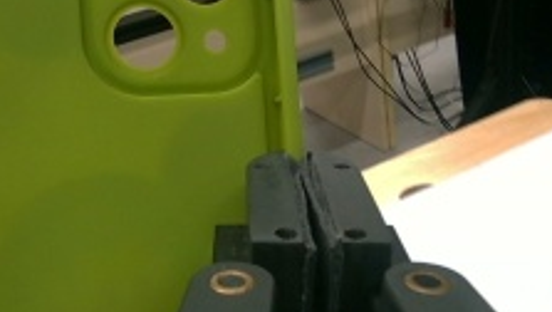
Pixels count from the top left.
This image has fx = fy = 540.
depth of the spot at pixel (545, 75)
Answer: Close to 1.52 m.
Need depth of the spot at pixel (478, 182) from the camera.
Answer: It's 0.51 m away.
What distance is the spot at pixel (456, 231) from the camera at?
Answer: It's roughly 0.45 m from the lens.
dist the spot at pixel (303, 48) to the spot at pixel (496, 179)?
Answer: About 1.16 m.
